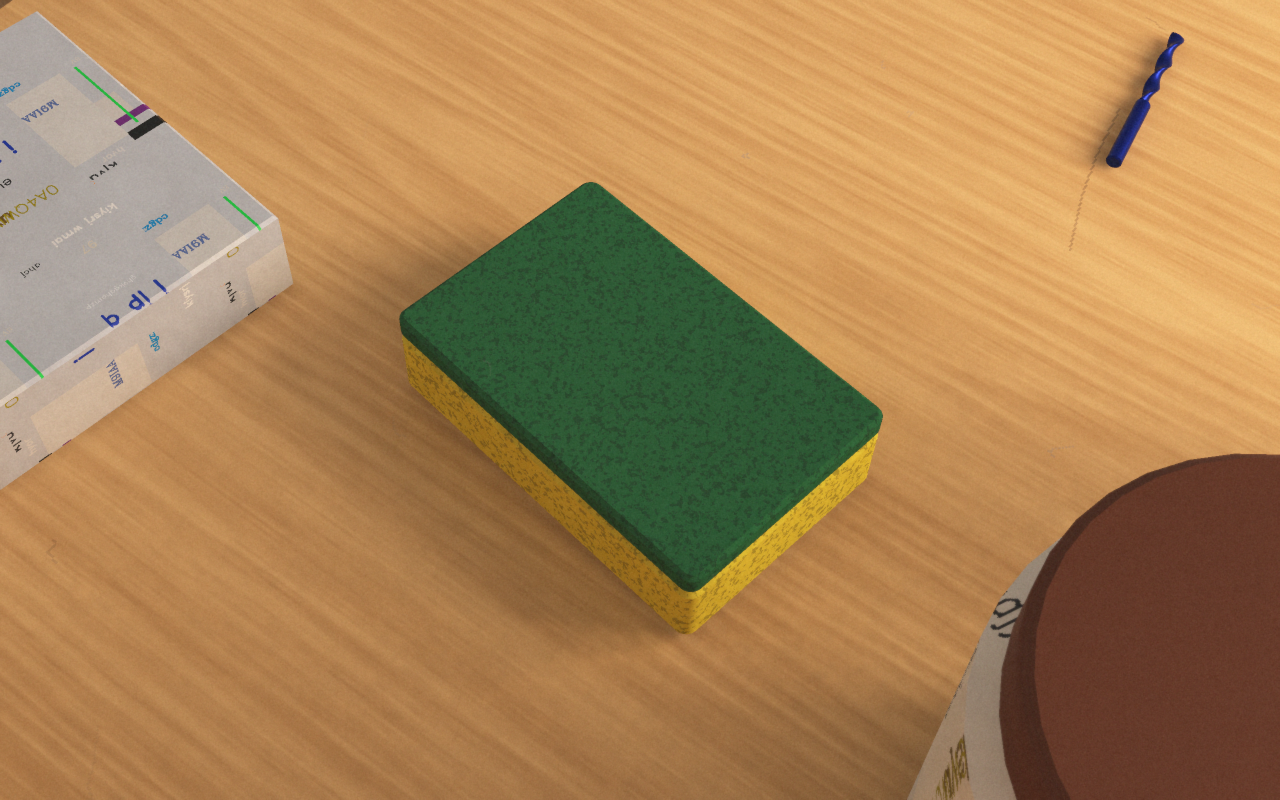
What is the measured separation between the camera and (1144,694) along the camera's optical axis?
218mm

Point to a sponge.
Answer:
[640,402]

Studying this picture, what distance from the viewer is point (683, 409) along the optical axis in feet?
1.112

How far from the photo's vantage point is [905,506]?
0.357 m

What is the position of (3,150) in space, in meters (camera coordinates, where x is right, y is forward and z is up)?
(-0.145, 0.374, 0.057)

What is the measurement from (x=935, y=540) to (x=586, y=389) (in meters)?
0.082

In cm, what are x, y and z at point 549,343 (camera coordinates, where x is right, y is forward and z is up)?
(-1.9, 34.7, 1.2)

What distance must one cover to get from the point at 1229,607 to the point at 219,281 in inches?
9.03

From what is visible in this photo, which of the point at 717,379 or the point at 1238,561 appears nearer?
the point at 1238,561

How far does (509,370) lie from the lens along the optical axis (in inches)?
13.51

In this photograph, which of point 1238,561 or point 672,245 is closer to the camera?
point 1238,561

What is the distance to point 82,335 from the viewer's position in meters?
0.345

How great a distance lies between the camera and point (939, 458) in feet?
1.195

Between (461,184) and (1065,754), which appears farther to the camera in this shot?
(461,184)

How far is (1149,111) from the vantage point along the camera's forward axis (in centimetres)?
42.6

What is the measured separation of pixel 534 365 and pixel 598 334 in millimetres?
16

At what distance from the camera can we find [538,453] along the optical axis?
1.099 feet

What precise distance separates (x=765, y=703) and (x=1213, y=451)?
0.395 feet
